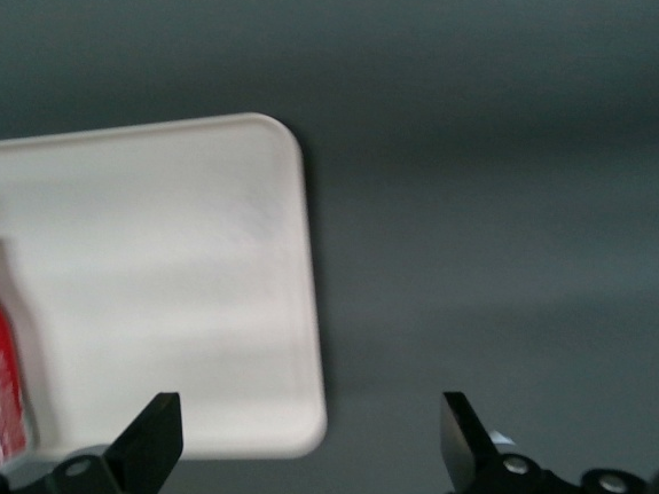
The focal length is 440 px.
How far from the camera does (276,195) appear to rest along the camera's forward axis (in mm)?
349

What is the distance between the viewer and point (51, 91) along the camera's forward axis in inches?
13.97

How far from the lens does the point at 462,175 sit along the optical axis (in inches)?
13.27

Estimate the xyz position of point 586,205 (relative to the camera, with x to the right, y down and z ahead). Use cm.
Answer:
(19.5, -3.1, 33.2)

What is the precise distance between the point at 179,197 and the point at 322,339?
16.3cm

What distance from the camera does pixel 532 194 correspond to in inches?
13.15

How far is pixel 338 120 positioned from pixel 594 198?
203 millimetres

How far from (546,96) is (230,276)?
278 mm

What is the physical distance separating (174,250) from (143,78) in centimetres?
13.8

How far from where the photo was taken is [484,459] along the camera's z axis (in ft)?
0.336

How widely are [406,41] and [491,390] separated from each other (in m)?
0.281

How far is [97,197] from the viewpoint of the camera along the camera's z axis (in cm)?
36.1

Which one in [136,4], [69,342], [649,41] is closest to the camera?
[649,41]

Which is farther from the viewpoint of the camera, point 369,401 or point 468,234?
point 369,401

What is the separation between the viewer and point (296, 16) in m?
0.332

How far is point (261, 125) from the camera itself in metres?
0.342

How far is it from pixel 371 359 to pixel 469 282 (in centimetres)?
10.0

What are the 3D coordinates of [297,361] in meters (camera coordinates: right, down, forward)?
(-0.026, 0.094, 0.363)

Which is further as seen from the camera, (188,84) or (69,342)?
(69,342)

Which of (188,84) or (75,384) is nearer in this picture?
(188,84)

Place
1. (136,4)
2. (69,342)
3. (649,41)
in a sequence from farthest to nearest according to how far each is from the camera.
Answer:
(69,342) → (136,4) → (649,41)

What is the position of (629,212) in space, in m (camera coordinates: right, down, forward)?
(0.228, -0.026, 0.330)

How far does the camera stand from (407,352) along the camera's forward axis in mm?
358
